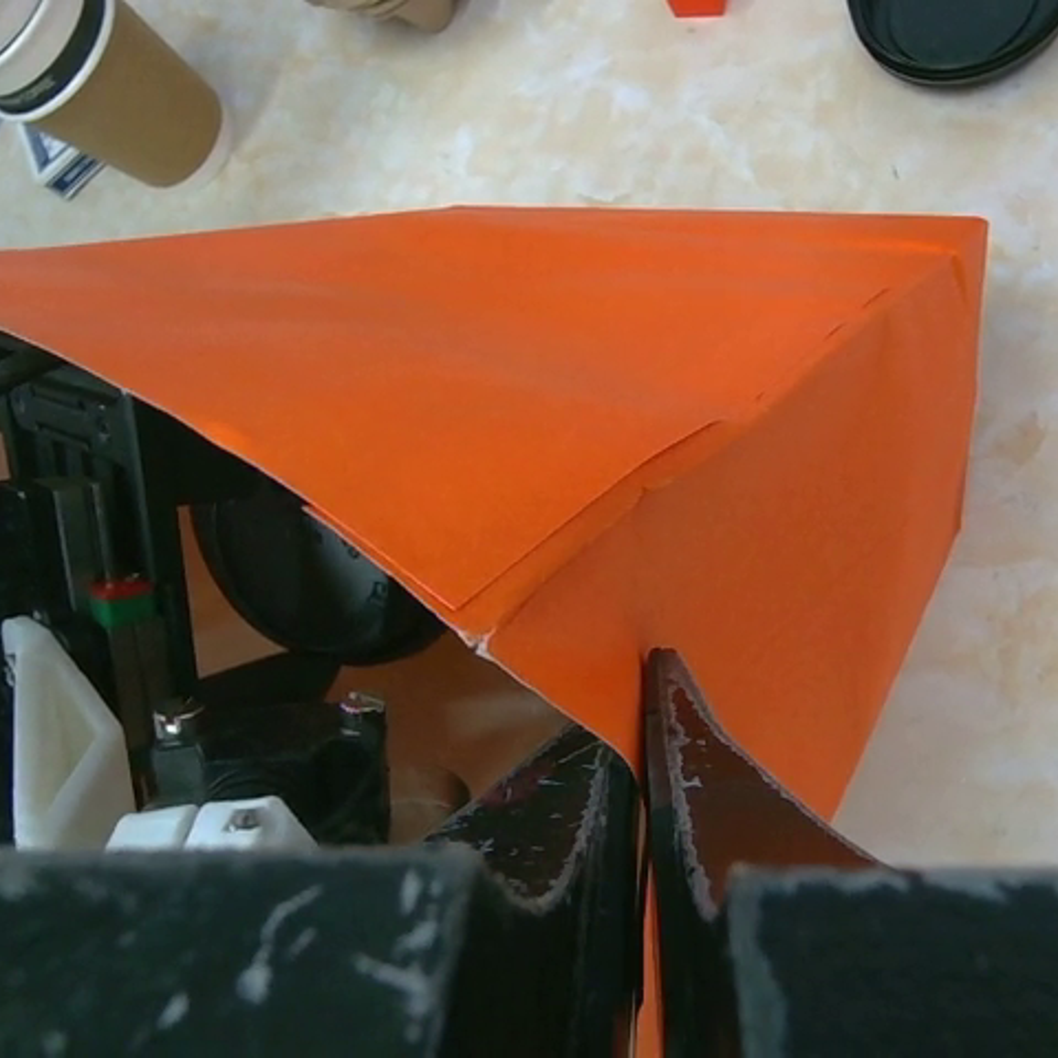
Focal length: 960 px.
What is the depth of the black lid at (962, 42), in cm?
36.8
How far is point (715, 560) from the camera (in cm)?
15.0
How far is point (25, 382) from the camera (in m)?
0.151
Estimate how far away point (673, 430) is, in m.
0.141
